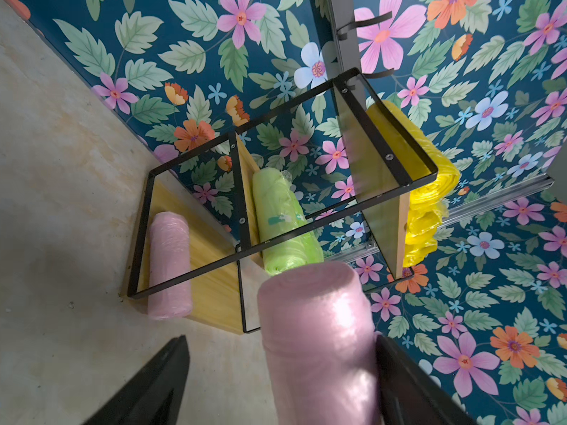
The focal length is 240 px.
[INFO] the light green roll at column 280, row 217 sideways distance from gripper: 0.005 meters left
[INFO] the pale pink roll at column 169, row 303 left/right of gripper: left
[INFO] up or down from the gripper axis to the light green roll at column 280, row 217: down
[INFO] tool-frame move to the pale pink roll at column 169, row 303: 0.144 meters left, 0.139 meters down, 0.157 meters forward
